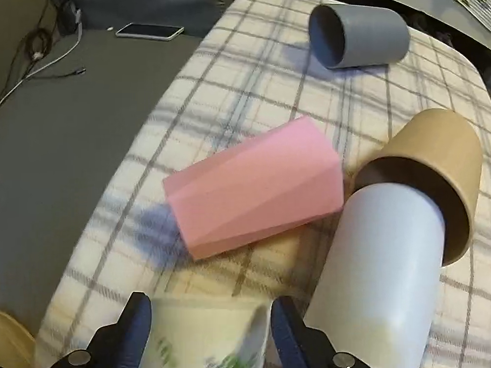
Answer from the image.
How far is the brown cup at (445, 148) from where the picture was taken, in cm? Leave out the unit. 13.2
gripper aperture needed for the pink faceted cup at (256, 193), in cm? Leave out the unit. 5.6
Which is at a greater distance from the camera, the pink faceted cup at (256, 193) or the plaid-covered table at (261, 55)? plaid-covered table
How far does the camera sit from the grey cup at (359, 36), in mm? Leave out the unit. 222
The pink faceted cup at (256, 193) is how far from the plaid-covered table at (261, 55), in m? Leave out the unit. 0.208
